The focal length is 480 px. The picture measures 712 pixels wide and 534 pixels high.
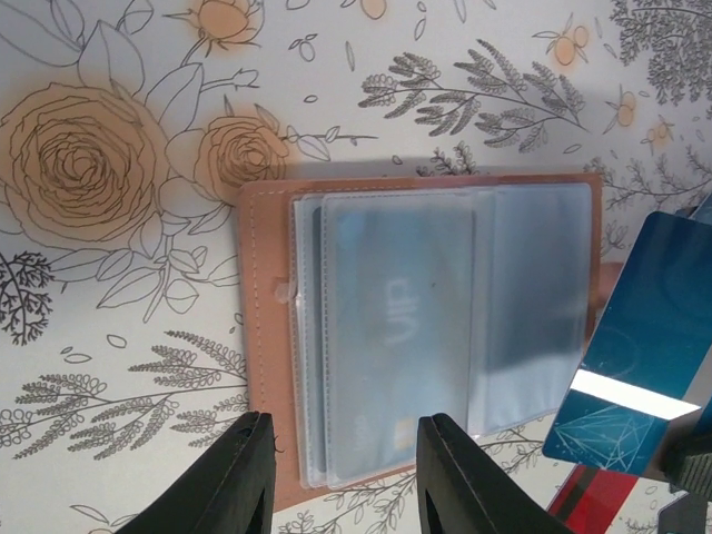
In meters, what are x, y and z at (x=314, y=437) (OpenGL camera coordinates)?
(-0.013, -0.054, -0.152)

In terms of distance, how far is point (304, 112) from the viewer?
0.144 meters

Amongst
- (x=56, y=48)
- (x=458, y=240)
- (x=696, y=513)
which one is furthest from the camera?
(x=696, y=513)

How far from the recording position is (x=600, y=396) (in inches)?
6.17

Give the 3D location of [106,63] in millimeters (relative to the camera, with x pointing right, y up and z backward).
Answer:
(-62, 51, -117)

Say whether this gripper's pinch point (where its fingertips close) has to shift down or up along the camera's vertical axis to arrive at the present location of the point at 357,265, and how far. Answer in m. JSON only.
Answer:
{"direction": "up", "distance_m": 0.035}

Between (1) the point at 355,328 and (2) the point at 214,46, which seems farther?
(1) the point at 355,328

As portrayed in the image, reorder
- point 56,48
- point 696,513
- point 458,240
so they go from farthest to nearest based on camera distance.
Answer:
point 696,513 > point 458,240 > point 56,48

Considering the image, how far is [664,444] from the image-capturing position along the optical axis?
0.158m

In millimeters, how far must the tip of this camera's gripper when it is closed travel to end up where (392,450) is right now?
74

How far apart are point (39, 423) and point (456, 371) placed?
127 millimetres

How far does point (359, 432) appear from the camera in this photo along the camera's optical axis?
15.5cm

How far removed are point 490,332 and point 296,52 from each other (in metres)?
0.115

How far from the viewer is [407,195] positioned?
152 millimetres

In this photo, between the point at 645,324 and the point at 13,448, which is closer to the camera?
the point at 13,448

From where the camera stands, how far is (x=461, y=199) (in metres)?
0.161

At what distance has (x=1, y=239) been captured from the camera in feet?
0.366

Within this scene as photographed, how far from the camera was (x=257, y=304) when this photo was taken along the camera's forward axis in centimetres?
14.1

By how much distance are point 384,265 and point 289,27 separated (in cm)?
7.5

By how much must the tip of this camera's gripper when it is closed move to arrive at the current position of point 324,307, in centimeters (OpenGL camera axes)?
(-0.8, 2.2, -5.0)

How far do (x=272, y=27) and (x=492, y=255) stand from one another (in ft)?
0.340

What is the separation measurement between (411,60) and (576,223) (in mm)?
95

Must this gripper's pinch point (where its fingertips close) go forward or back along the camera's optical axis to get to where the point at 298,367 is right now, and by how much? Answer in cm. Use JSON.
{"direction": "forward", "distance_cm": 5.2}

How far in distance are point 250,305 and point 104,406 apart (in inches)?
1.89

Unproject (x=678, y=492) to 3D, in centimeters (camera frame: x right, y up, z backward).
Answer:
(19.2, -13.4, -29.2)

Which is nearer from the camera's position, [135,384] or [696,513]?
[135,384]

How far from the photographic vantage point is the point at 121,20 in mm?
117
